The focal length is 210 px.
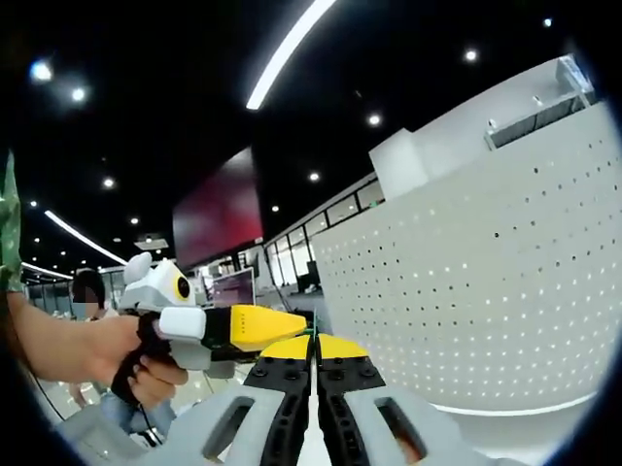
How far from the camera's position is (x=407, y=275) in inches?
10.88

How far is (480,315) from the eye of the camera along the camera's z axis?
18.1cm

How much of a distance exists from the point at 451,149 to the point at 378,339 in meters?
2.707

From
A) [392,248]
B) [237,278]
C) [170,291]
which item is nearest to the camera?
[170,291]

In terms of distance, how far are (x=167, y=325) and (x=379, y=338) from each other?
0.340m

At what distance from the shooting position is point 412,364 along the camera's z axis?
270 millimetres

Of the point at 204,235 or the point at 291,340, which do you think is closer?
the point at 291,340

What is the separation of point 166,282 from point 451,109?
315.1cm

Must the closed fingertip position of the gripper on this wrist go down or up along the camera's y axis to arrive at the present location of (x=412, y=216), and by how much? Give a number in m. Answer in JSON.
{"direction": "up", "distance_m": 0.089}

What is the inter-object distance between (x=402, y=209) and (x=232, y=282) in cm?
75.0

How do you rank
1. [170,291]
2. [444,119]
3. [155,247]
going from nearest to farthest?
[170,291] → [444,119] → [155,247]

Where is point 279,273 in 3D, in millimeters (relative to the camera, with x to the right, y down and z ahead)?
(-1024, 973, 5939)

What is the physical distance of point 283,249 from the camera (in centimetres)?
593.4

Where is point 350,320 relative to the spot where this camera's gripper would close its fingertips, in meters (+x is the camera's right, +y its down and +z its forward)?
(0.063, 0.111, 0.268)

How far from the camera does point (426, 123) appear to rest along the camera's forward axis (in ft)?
7.500

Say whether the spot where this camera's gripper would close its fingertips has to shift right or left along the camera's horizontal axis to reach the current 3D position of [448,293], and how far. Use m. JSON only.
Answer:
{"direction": "right", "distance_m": 0.165}

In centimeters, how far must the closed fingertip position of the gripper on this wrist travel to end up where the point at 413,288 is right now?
19.5

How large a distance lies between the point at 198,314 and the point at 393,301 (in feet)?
0.927

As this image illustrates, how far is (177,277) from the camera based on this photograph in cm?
16.7

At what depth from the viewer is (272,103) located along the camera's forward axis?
82.85 inches

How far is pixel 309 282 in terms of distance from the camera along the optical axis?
287.8 cm

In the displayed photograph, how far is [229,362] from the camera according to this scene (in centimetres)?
12.3

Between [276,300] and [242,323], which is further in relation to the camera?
[276,300]

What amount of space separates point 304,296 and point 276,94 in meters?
2.580

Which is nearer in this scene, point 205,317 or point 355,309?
point 205,317

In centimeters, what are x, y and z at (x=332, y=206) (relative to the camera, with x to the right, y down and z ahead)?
(43.6, -79.7, 476.7)

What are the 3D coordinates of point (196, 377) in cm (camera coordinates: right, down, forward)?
(-140.3, 163.9, 174.9)
